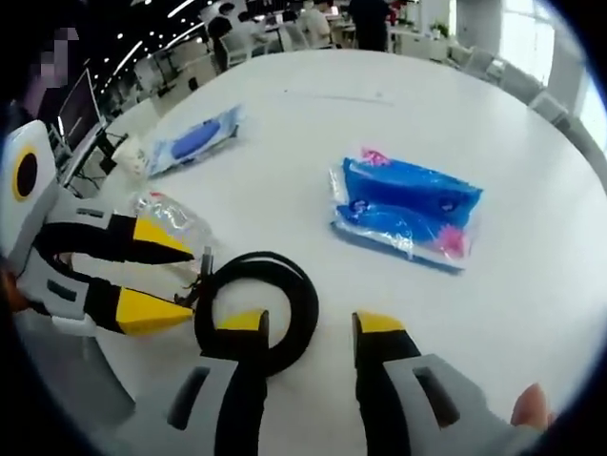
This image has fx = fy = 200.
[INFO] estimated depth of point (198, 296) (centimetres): 15.5
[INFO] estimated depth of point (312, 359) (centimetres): 12.6
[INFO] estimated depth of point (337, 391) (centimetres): 10.9
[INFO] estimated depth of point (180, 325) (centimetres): 15.1
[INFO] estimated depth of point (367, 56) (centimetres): 50.9
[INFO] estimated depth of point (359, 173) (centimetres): 16.5
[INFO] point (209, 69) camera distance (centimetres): 300.2
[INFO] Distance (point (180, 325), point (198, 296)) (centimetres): 4.2
